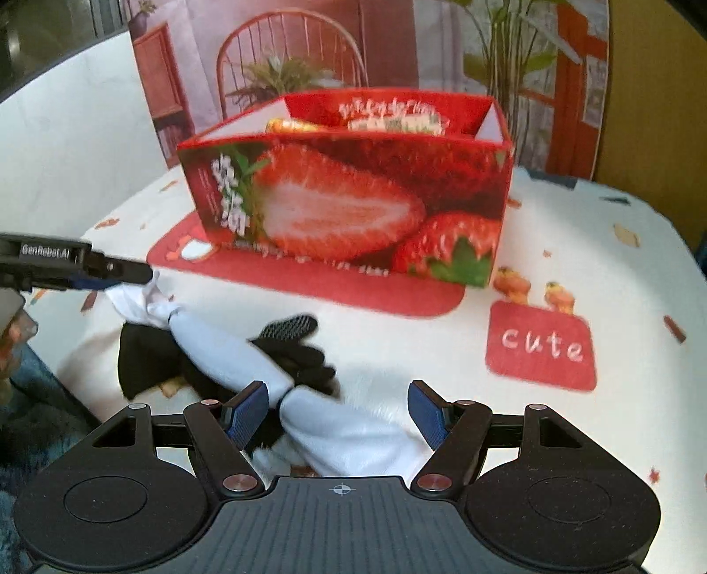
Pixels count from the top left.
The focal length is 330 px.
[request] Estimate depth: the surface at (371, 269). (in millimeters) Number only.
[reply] 305
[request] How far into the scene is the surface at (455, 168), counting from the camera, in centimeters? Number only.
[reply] 20.7
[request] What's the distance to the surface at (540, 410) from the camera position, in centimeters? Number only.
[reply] 8.1
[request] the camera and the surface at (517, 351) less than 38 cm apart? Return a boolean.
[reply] true
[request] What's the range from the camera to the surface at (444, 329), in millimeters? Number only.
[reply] 249
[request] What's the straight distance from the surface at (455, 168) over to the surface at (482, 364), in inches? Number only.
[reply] 5.6
